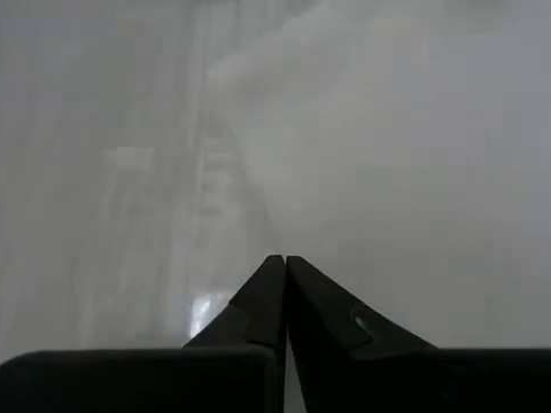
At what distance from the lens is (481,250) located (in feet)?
0.424

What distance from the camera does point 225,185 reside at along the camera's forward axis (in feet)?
0.449

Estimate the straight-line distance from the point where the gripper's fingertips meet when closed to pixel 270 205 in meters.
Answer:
0.033

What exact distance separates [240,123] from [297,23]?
5.4 centimetres

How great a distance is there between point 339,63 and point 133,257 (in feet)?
0.364

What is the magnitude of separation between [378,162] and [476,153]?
3.6cm

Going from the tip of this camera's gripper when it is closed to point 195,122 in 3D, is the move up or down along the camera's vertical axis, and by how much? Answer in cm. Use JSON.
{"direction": "up", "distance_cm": 5.4}

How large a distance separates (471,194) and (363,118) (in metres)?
0.047

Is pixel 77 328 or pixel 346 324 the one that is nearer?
pixel 346 324

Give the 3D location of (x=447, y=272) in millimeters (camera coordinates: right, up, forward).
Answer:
(57, -22, 127)

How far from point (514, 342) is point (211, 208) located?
107mm

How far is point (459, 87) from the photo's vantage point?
0.150 metres

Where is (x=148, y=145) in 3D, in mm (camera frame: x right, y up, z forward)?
(-50, 24, 142)

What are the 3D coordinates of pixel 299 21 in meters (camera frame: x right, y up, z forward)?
(0.010, 0.080, 0.161)

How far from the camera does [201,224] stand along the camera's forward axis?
13.2 centimetres

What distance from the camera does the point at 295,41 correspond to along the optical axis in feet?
0.518

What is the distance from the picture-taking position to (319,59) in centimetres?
15.5

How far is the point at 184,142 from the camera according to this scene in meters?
0.142

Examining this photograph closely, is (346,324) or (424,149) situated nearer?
(346,324)

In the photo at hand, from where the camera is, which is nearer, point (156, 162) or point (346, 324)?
point (346, 324)

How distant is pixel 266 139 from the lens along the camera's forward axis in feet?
0.470

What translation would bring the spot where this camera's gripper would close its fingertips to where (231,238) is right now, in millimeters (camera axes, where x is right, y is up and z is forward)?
(-18, 9, 21)

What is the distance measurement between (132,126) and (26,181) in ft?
0.150

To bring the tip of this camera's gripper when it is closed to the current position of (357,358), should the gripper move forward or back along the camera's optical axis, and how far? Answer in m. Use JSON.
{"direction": "back", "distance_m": 0.055}

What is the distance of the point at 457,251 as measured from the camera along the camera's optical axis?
129 millimetres
